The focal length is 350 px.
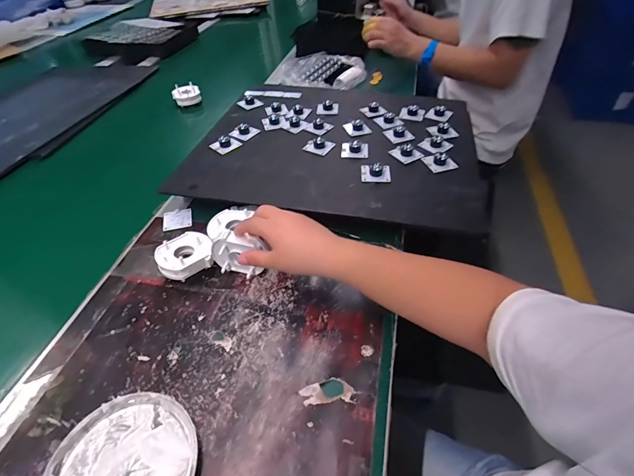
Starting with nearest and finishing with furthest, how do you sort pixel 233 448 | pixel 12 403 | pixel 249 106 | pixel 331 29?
pixel 233 448, pixel 12 403, pixel 249 106, pixel 331 29

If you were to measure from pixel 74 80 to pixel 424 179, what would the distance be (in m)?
1.124

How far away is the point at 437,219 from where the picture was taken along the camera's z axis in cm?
47.6

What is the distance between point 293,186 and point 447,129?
0.319m

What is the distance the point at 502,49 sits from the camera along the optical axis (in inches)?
33.08

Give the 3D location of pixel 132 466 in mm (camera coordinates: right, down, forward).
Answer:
(-165, 205, 312)

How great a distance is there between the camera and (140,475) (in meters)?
0.303

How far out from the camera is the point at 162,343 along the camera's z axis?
1.306ft

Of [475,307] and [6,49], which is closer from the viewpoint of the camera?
[475,307]

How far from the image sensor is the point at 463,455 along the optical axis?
1.620 ft

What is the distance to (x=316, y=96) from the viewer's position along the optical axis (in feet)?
2.617

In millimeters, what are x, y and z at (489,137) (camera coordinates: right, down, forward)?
(510, -296, 1027)

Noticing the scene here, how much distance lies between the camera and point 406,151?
58.6 cm

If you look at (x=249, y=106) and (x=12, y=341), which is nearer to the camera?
(x=249, y=106)

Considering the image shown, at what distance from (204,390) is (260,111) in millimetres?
548

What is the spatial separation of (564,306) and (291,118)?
1.779 feet

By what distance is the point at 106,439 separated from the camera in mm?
331

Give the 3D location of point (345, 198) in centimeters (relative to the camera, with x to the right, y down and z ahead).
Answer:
(4.1, -5.8, 51.1)

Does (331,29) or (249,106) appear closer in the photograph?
(249,106)

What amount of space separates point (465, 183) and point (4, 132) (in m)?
0.969

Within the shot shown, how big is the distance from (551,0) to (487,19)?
0.438 ft

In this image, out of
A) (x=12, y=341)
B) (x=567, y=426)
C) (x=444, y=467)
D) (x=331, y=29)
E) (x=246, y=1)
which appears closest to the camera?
(x=567, y=426)

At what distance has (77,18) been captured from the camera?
4.970 feet
